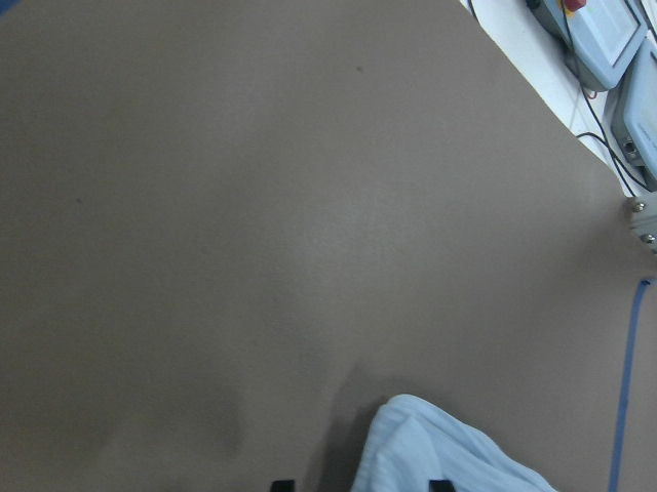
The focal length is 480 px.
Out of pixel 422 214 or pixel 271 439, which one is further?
pixel 422 214

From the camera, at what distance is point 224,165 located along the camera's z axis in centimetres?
19.9

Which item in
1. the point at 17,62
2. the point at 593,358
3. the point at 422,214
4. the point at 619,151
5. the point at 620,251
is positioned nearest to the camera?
the point at 17,62

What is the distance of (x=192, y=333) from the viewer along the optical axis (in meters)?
0.177

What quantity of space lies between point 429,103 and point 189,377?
20.3 centimetres

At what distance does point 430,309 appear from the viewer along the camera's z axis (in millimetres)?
247

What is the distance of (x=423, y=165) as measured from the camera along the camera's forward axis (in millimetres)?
267

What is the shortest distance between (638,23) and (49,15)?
2.701 feet

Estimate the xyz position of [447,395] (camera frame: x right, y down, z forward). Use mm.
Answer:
(59, 74, 240)

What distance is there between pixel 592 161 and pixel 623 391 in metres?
0.174

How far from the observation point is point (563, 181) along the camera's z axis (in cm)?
34.4

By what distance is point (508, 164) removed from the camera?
312 mm

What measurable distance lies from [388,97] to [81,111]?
156 millimetres

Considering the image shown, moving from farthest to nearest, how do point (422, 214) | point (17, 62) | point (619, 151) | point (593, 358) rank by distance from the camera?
point (619, 151) → point (593, 358) → point (422, 214) → point (17, 62)

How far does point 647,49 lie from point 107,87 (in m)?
0.813

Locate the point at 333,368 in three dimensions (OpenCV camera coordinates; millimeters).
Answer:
(2, 52, 207)

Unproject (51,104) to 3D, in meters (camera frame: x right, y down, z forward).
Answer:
(-0.097, -0.051, 0.166)

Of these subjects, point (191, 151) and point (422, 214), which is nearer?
point (191, 151)

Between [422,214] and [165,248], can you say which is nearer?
[165,248]

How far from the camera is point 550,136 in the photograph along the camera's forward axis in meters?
0.349

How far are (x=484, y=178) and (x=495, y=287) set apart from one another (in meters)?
0.068

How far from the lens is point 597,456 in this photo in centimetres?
29.8

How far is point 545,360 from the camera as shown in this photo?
28.9 cm
